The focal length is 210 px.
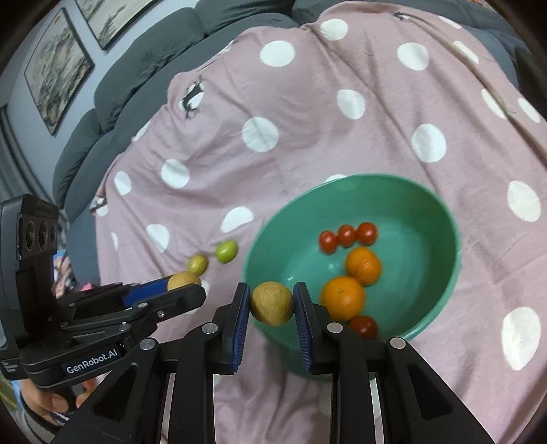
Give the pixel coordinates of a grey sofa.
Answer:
(113, 102)

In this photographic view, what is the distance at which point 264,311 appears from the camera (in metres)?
0.105

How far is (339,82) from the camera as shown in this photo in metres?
0.330

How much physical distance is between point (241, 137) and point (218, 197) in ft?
0.441

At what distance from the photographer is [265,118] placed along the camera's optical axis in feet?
1.155

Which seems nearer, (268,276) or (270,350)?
(270,350)

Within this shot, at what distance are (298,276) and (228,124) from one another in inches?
11.98

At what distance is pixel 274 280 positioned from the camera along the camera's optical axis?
0.798 ft

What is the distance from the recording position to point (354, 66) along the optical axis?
30.3cm

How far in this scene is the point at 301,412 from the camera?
13.8 cm

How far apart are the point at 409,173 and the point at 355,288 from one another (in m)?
0.243

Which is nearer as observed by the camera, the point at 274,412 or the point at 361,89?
the point at 274,412

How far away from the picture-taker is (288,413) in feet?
0.457

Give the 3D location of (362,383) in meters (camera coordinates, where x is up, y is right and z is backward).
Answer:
(-0.046, 0.027, -0.048)

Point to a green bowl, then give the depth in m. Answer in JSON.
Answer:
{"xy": [441, 219], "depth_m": 0.143}

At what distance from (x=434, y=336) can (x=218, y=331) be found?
18.7cm

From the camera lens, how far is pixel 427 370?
4.7cm

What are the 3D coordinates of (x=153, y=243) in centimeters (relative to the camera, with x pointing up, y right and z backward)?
(-2.1, -27.8, -43.6)
